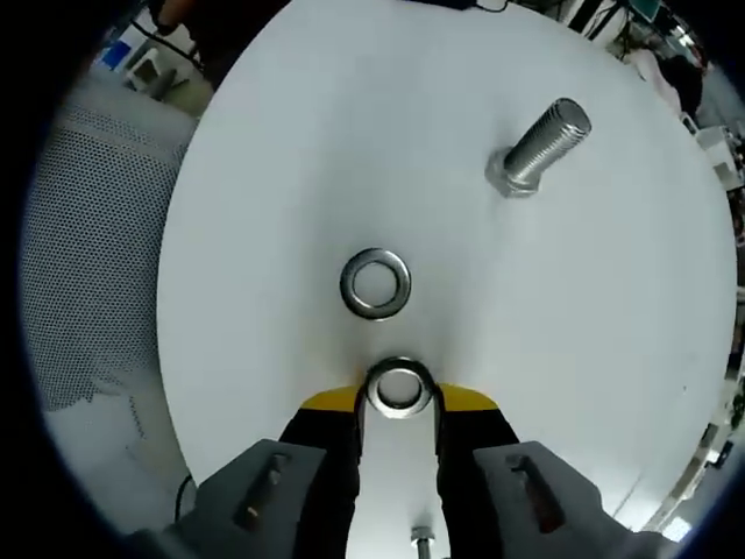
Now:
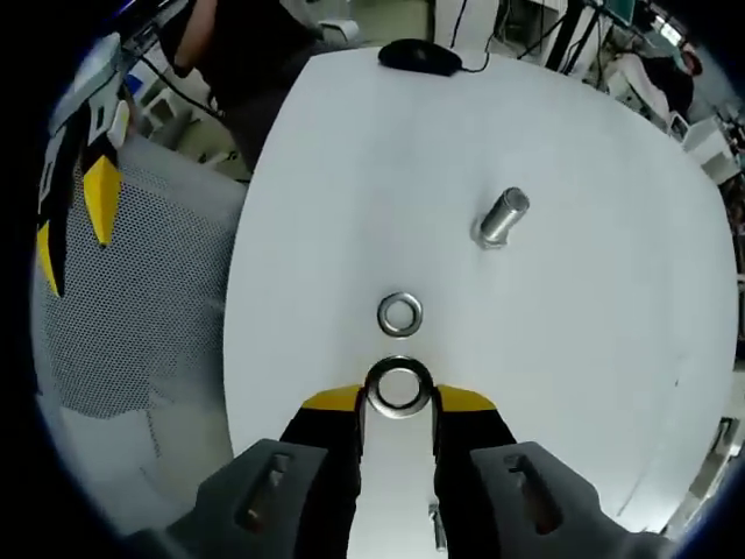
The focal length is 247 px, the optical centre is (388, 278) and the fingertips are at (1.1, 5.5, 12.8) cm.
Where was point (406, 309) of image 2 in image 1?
[387, 276]
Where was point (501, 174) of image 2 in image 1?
[523, 108]
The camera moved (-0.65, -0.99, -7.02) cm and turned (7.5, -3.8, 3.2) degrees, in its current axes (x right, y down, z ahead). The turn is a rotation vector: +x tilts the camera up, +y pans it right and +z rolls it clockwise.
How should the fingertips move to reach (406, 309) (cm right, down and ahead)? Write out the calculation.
Same point in image 1: (387, 276)
Lens distortion: small
Corrected for the turn = (387, 276) rotated by (-7.5, 3.8, -3.2) degrees = (404, 308)
Disparity in x = 404 - 406 = -2 px, too small to triangulate
Depth ≈ 19.7 cm
Right of the camera = (x - centre x) × depth / focal length = (406 - 388) × 19.7 / 247 = 1.4 cm
Down from the camera = (y - centre y) × depth / focal length = (309 - 278) × 19.7 / 247 = 2.5 cm
Offset = (right, down, depth) - fingertips = (1.4, 2.5, 19.7) - (1.1, 5.5, 12.8) = (0.3, -3.0, 6.9) cm
Is that point where the fingertips would close? no
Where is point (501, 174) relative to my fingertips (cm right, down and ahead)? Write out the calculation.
Same point in image 1: (523, 108)
Lens distortion: too large to triangulate
Depth ≈ 20.8 cm
Right of the camera ≈ 11.0 cm
Down from the camera ≈ -10.2 cm
Offset = (right, down, depth) - fingertips = (11.0, -10.2, 20.8) - (1.1, 5.5, 12.8) = (9.9, -15.7, 8.0) cm
Is that point where the fingertips would close? no
